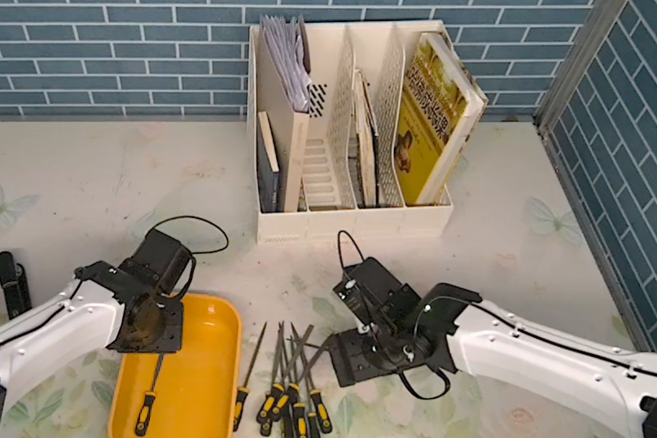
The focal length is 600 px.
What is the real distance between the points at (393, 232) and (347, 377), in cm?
32.8
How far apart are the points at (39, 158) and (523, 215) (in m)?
0.92
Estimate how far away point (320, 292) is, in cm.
99.2
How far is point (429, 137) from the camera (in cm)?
98.5
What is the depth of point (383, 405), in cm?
87.1
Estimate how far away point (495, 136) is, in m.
1.22
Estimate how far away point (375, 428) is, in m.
0.85
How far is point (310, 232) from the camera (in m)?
1.02
